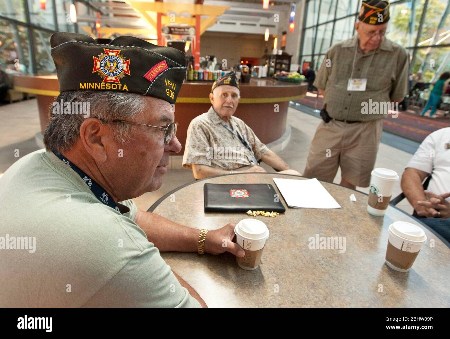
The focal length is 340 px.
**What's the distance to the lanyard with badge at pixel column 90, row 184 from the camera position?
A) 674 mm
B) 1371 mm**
A

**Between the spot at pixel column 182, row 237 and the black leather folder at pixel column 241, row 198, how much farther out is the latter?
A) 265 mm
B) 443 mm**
A

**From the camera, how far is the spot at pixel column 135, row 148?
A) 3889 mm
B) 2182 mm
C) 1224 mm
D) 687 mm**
D

